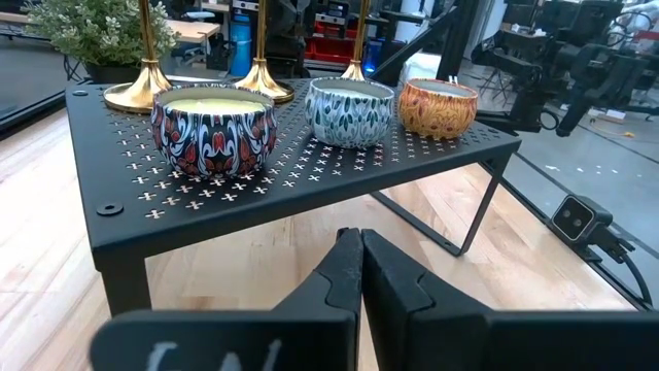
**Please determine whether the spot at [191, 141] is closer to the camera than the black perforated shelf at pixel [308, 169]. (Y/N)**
Y.

